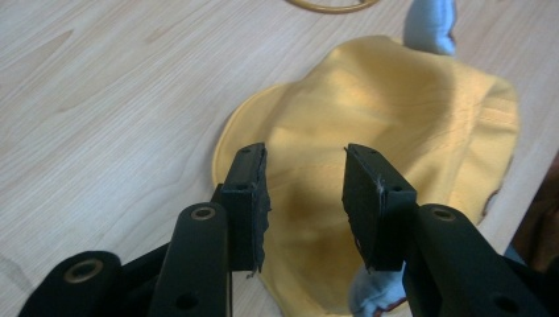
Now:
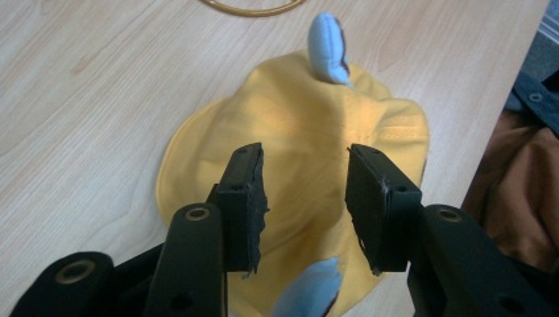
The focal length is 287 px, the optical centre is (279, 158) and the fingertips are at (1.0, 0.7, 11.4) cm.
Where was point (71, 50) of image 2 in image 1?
[148, 21]
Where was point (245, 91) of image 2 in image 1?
[327, 66]
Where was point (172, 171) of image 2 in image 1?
[233, 141]
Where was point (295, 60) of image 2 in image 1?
[387, 36]
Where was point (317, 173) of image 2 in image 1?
[403, 146]
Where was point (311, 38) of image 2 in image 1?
[419, 8]
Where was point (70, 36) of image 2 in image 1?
[149, 8]
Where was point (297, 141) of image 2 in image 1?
[382, 116]
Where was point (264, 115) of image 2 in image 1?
[348, 87]
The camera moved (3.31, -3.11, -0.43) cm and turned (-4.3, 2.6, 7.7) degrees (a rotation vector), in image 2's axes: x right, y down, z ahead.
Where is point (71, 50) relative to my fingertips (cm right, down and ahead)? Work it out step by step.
Same point in image 1: (148, 21)
Lens distortion: small
Corrected for the turn = (148, 21) rotated by (4.3, -2.6, -7.7) degrees = (107, 11)
Disparity in y = 11 − 50 = -39 px
Pixels from centre = 11 − 158 = -147 px
Depth = (focal length × move down − pixels from centre × move ahead) ÷ disparity = (287 × (-3.11) − (-147) × (-0.43)) ÷ (-39) = (-892.57 − 63.21) ÷ (-39) = -955.78 ÷ (-39) = 24.5 cm
Right of the camera ≈ -17.9 cm
Down from the camera ≈ -9.3 cm
From the fingertips = (right, down, depth) − fingertips = (-17.9, -9.3, 24.5) − (1.0, 0.7, 11.4) = (-18.9, -10.0, 13.1) cm
Is that point where the fingertips would close? no
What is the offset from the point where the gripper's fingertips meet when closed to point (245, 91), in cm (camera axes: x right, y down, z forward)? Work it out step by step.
Same point in image 1: (327, 66)
Lens distortion: small
Corrected for the turn = (327, 66) rotated by (4.3, -2.6, -7.7) degrees = (300, 37)
Disparity in x = 300 − 245 = 55 px
Pixels from centre = 300 − 279 = 21 px
Depth = (focal length × move right − pixels from centre × move ahead) ÷ disparity = (287 × 3.31 − 21 × (-0.43)) ÷ 55 = (949.97 − (-9.03)) ÷ 55 = 959 ÷ 55 = 17.4 cm
Right of the camera = (x − centre x) × depth ÷ focal length = (245 − 279) × 17.4 ÷ 287 = -2.1 cm
Down from the camera = (y − centre y) × depth ÷ focal length = (91 − 158) × 17.4 ÷ 287 = -4.1 cm
From the fingertips = (right, down, depth) − fingertips = (-2.1, -4.1, 17.4) − (1.0, 0.7, 11.4) = (-3.1, -4.8, 6.0) cm
Is that point where the fingertips would close? no
